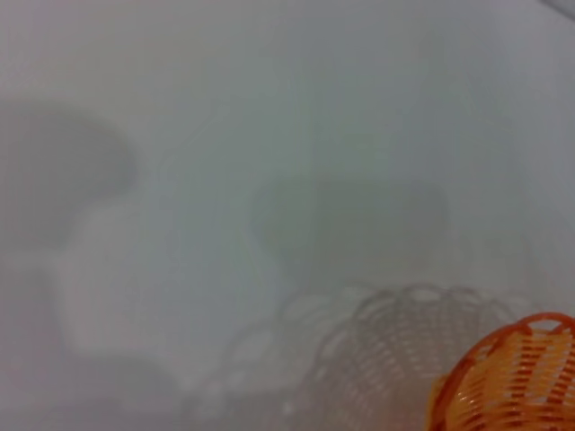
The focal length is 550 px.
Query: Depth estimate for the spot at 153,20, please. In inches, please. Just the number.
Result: 8.3
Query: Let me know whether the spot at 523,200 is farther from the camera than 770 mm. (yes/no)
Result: No.
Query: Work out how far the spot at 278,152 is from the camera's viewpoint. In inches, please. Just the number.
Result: 9.1
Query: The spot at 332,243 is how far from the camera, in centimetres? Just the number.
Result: 23.6
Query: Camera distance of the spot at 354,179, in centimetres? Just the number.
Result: 25.0
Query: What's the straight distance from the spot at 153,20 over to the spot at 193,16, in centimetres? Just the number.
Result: 1.8
